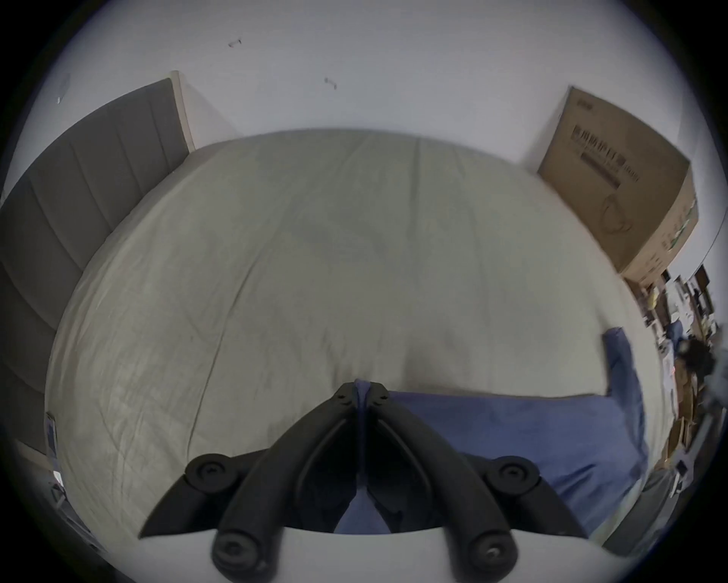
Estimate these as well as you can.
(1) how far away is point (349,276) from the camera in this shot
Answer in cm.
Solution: 23 cm.
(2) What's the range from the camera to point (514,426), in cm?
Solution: 15 cm.
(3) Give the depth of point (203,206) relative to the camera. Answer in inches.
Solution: 12 in.
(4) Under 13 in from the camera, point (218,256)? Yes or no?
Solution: Yes.
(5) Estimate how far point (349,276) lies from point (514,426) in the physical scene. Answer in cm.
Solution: 23 cm.
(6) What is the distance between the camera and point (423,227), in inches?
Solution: 12 in.
